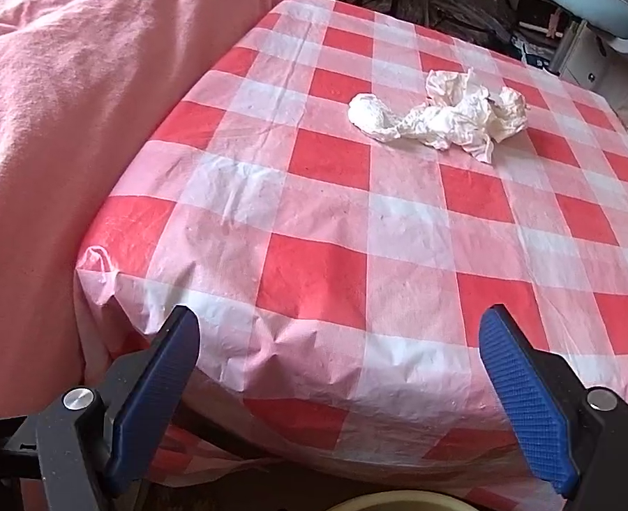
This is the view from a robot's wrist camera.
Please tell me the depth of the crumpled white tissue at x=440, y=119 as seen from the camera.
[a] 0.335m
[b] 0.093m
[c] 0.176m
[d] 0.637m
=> a
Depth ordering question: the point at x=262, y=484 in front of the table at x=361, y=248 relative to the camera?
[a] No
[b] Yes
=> a
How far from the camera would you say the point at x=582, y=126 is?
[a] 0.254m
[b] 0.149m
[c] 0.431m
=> c
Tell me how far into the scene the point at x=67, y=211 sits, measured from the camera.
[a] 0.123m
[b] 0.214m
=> b
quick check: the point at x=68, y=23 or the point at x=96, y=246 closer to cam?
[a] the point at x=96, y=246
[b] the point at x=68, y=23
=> a
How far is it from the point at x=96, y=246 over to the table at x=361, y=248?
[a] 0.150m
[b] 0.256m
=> a
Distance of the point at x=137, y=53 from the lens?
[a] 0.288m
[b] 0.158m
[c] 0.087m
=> a
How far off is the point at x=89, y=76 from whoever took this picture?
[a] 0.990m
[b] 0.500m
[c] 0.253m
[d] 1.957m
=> c
